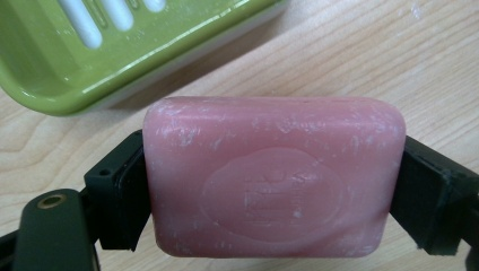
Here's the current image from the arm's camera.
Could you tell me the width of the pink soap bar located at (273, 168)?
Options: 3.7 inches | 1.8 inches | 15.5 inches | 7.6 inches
1.8 inches
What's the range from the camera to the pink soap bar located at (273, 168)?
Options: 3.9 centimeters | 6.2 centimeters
6.2 centimeters
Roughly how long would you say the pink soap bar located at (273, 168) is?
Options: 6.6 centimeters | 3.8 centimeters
6.6 centimeters
